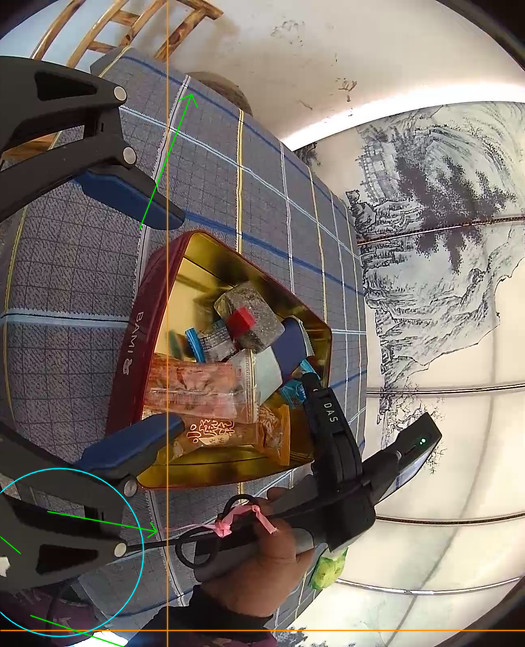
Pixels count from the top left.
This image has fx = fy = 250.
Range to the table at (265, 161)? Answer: 32.5 centimeters.
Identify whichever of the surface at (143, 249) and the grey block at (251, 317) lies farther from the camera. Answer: The grey block at (251, 317).
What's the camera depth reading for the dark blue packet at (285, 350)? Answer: 26.5 centimeters.
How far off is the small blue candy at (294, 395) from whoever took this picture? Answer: 27.0 centimeters.
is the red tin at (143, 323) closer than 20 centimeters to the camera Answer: Yes.
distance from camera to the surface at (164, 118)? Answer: 18.7 centimeters.
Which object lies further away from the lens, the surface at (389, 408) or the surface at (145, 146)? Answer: The surface at (389, 408).
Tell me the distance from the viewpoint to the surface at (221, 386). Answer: 17.1 centimeters.
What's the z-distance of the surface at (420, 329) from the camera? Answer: 62.0 centimeters.
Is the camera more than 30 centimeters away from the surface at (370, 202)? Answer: Yes.
